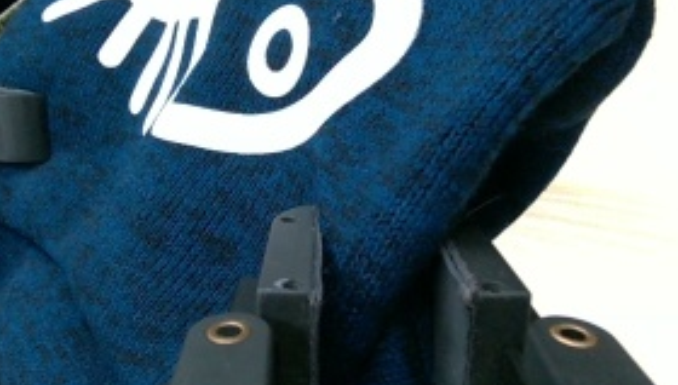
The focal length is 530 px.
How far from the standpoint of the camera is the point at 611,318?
0.219m

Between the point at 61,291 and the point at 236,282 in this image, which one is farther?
the point at 61,291

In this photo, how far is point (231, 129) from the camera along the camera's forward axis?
12.7cm

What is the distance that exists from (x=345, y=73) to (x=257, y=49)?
0.031m

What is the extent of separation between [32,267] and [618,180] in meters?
0.255

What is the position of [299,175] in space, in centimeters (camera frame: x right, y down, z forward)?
(-0.8, -0.3, 10.8)

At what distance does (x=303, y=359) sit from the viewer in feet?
0.236

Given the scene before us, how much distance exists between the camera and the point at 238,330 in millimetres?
68

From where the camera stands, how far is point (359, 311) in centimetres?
8.7

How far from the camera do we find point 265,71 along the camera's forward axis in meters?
0.124

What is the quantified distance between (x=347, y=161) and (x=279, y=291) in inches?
1.32

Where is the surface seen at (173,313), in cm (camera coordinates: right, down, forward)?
(-3.8, 2.7, 11.7)

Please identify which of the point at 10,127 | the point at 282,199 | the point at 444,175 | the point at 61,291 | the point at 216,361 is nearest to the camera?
the point at 216,361

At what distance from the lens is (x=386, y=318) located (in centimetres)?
8.8

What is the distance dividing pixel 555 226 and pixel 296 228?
20.2 centimetres

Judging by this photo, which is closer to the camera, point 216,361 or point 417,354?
point 216,361

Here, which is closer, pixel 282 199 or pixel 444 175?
pixel 444 175

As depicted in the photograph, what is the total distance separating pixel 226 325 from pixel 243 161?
59 millimetres

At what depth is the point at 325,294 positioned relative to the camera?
0.292ft

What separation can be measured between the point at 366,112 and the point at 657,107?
0.245m

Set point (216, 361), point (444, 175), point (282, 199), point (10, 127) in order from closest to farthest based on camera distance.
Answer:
1. point (216, 361)
2. point (444, 175)
3. point (282, 199)
4. point (10, 127)

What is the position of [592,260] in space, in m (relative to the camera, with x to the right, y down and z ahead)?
(0.113, 0.030, 0.239)

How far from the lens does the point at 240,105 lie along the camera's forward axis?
4.98 inches
